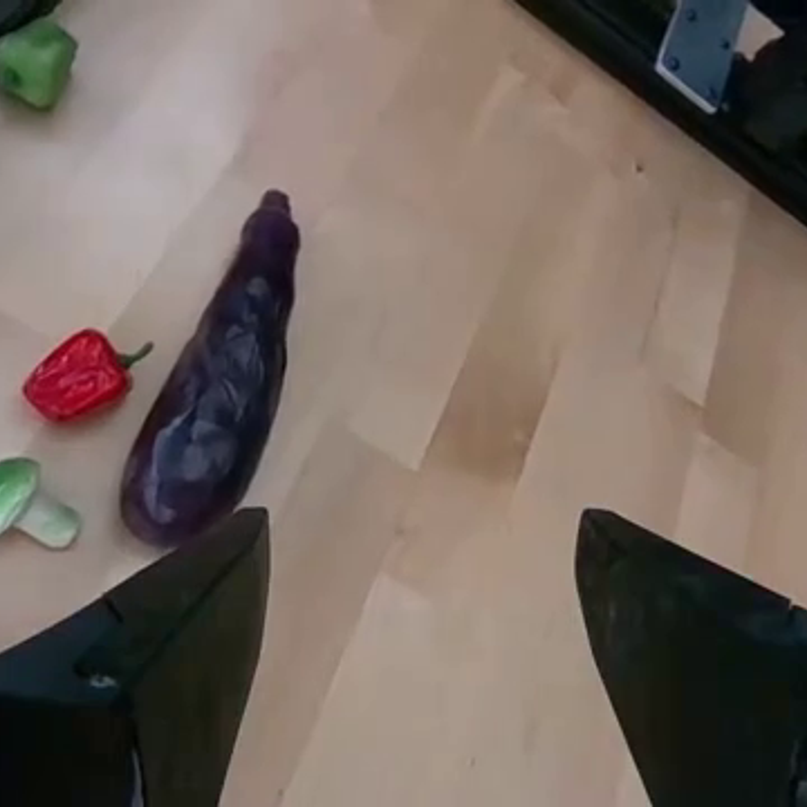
Seen from the camera, in which direction would pushing the green pepper seen at (x=36, y=59) sideways first bring it nearer to the purple eggplant: left or right?
right
If you widened the canvas to add room next to the small red pepper seen at (x=81, y=375) on the side away from the purple eggplant, which edge would you extend, right or left?
left
If the photo is trimmed a little at a time from the bottom, which of the purple eggplant or the green pepper seen at (x=36, y=59) gets cut off first?
the purple eggplant
